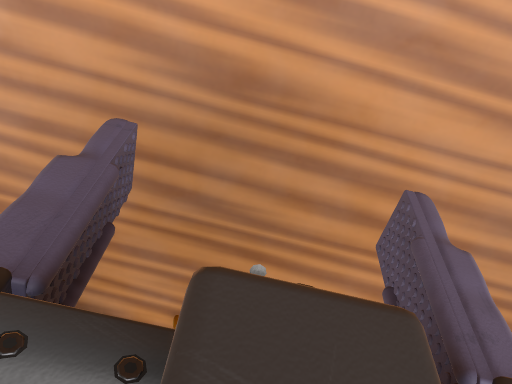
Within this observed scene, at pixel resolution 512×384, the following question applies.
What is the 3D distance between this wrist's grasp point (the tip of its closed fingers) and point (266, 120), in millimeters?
146

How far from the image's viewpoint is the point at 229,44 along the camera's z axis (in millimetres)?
270

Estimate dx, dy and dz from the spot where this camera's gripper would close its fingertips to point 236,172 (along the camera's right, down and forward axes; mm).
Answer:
(-18, -13, 162)

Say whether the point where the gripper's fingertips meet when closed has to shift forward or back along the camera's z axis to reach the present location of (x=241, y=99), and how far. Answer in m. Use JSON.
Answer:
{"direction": "forward", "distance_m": 0.131}

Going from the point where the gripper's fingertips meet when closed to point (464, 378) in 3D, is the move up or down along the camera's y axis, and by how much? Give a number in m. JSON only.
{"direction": "down", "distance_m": 0.041}

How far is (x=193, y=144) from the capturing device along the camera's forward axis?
1.017 feet

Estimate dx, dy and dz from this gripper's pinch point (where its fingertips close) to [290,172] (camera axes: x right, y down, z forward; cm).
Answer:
(2.2, -1.3, 15.9)

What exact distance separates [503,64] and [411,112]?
0.192 feet

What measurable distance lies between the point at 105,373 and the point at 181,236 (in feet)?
0.977

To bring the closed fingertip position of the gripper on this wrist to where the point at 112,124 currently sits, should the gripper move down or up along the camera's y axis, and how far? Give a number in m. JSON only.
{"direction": "up", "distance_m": 0.021}

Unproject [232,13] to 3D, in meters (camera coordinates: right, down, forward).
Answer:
(-0.014, -0.107, 0.259)

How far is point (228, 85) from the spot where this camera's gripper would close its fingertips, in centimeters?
14.5

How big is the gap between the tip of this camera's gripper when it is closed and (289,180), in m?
0.164

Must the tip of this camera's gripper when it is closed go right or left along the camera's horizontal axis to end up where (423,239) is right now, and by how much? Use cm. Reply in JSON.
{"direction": "right", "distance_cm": 4.7}

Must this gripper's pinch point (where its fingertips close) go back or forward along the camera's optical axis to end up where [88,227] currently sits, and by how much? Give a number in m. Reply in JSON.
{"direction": "back", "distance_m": 0.040}

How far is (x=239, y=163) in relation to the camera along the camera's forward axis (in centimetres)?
31.6

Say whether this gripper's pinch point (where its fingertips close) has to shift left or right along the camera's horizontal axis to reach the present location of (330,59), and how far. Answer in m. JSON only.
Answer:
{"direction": "right", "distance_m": 0.043}

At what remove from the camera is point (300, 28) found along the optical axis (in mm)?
261

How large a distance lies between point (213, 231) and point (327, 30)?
17.6 cm

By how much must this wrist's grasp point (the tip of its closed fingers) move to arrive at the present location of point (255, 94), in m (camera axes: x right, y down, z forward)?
(-0.004, -0.063, 0.128)
